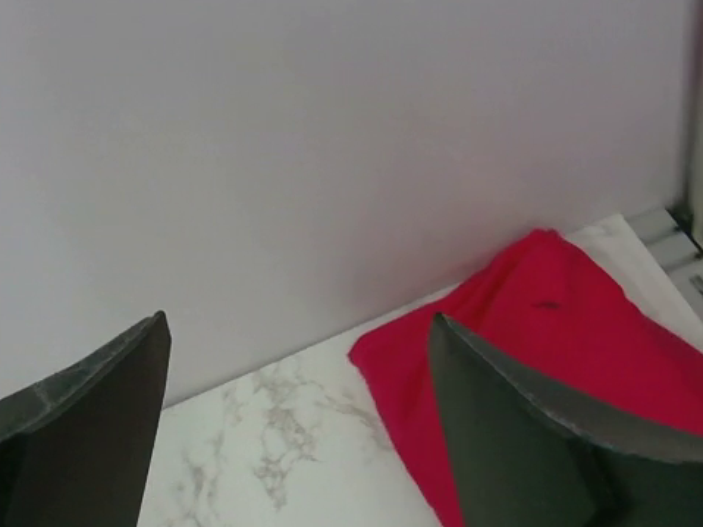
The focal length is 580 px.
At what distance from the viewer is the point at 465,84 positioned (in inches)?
14.27

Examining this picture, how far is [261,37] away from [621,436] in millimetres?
282

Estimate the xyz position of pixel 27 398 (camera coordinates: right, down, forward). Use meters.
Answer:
(-0.053, 0.022, 0.089)

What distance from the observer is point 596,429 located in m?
0.080

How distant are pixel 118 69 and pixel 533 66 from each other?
24.9cm

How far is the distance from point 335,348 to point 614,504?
49.2 cm

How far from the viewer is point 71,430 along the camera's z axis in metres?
0.086

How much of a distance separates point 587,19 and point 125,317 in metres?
0.397

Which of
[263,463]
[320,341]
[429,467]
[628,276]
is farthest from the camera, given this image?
[320,341]

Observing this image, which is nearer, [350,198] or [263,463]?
[350,198]

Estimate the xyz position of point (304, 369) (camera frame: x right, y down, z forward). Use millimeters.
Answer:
(-46, 101, 553)

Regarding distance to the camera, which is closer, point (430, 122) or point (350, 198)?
point (430, 122)

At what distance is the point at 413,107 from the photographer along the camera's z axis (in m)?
0.367

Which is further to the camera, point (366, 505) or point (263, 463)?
point (263, 463)

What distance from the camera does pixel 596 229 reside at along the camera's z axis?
51.4cm

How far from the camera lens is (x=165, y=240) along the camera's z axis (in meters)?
0.407

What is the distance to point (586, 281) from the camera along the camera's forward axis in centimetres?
45.8

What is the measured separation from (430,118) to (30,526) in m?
0.344

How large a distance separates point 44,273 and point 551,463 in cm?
41.1

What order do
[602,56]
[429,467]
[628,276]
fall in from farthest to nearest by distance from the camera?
[628,276] → [429,467] → [602,56]

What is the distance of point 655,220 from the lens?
0.511 m

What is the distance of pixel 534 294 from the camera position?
0.463 metres

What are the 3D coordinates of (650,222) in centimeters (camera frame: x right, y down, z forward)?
(25.6, -3.6, 51.1)
